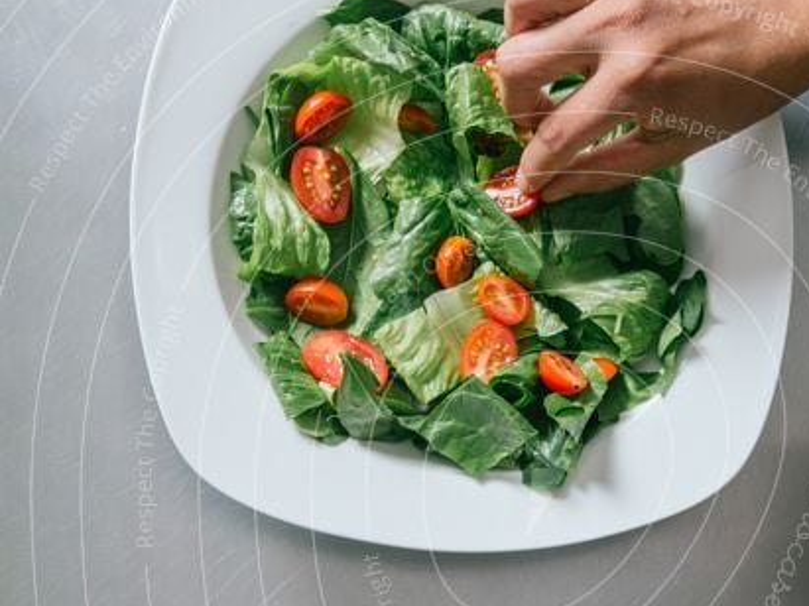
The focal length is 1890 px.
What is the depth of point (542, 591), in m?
0.819
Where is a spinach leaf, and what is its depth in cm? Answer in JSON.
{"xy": [475, 427], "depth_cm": 78.4}
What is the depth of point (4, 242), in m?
0.821
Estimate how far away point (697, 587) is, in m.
0.828
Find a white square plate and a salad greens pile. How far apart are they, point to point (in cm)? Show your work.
White square plate: pixel (219, 335), depth ~ 77.9 cm
Salad greens pile: pixel (430, 246), depth ~ 79.8 cm
Difference across the image ~ 9.4 cm
Depth difference = 79.8 - 77.9 = 1.9 cm
Distance = sqrt(difference across the image**2 + depth difference**2) = sqrt(9.4**2 + 1.9**2) = 9.6 cm
